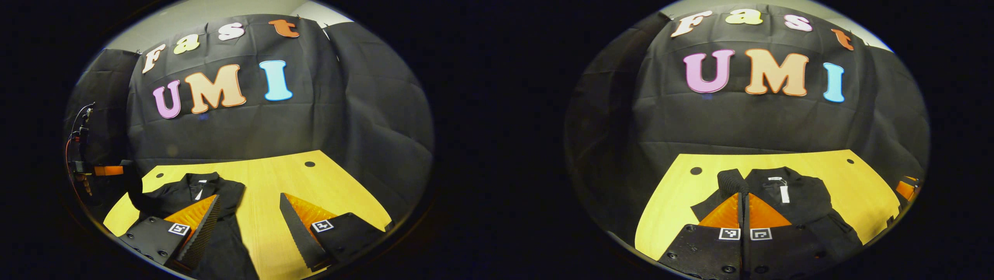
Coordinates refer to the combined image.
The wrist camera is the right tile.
[request] Looking at this photo, what's the depth of the point at (720, 105) (inches)?
[reply] About 24.1 inches.
[request] How far off is the dark garment seen at (803, 198) from whoever took this picture (inches)?
[reply] About 12.3 inches.
[request] What is the distance between the camera and the point at (767, 224) (inches)?
[reply] About 2.9 inches.
[request] How far away from the viewer does the point at (793, 146) sit (inches)?
[reply] About 27.9 inches.
[request] What's the range from the camera to the point at (733, 114) (inches)?
[reply] About 25.0 inches.
[request] So how far is the dark garment seen at (803, 198) from the point at (793, 146) (inches)?
[reply] About 17.5 inches.
[request] What depth does the camera see the point at (731, 64) at (inches)?
[reply] About 20.2 inches.
[request] What is the distance between the point at (720, 105) and the point at (680, 97), measured point to point (inches)?
[reply] About 9.8 inches.
